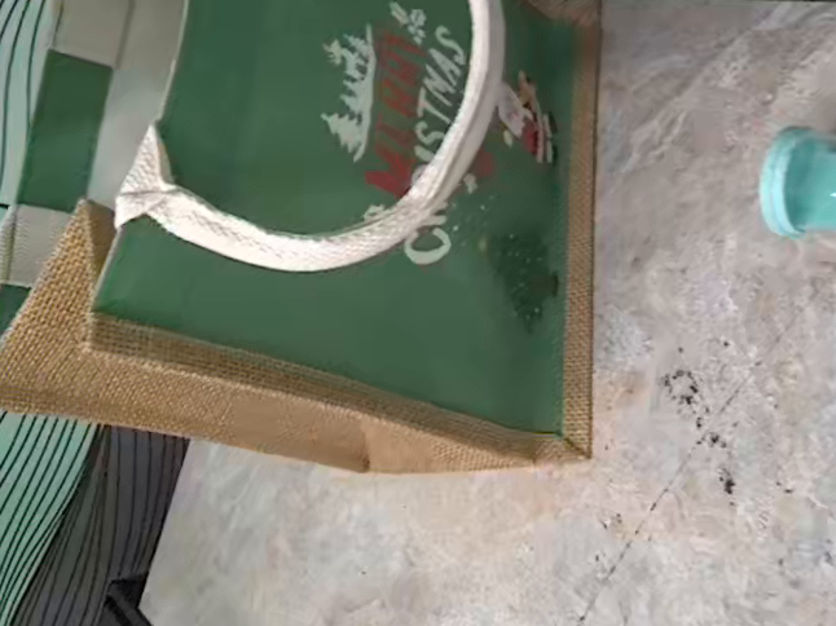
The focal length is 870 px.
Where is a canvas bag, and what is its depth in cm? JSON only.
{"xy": [375, 172], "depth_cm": 37.0}
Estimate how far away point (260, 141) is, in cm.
32.7
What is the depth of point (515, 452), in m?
0.42
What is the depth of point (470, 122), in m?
0.30
